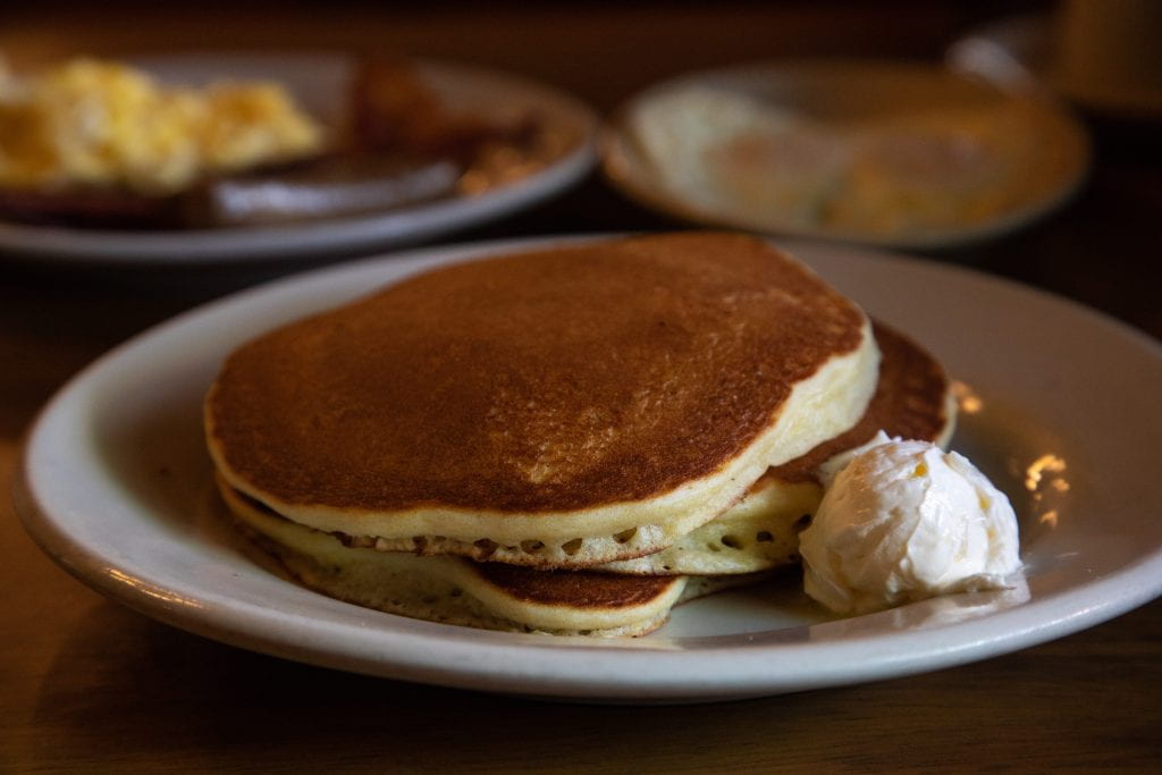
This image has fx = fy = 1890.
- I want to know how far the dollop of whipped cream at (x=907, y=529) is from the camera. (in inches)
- Its depth is about 14.5 inches.
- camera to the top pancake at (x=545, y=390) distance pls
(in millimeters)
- Roughly 390 millimeters from the viewpoint.
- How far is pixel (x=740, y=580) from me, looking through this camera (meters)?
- I'd say 0.394 meters.
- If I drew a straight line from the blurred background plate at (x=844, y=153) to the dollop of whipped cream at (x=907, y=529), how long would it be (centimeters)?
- The distance is about 35.3 centimeters.
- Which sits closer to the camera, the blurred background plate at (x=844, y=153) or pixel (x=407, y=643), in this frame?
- Pixel (x=407, y=643) is closest.
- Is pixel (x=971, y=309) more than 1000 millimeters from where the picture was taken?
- No.
